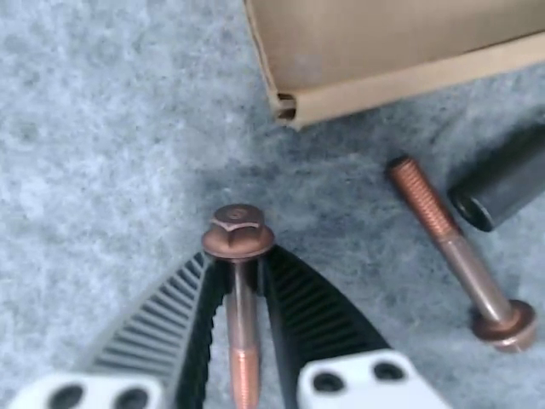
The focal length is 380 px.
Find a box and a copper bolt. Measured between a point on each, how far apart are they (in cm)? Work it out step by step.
Box: pixel (337, 57), depth ≈ 12.3 cm
Copper bolt: pixel (506, 324), depth ≈ 13.2 cm
Offset in the image plane ≈ 10.6 cm
Depth offset = 13.2 − 12.3 = 0.9 cm
Total distance = √(offset in the image plane² + depth offset²) = √(10.6² + 0.9²) = 10.6 cm
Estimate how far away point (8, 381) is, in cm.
14.9
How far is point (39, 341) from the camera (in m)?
0.146
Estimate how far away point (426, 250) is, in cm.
14.0
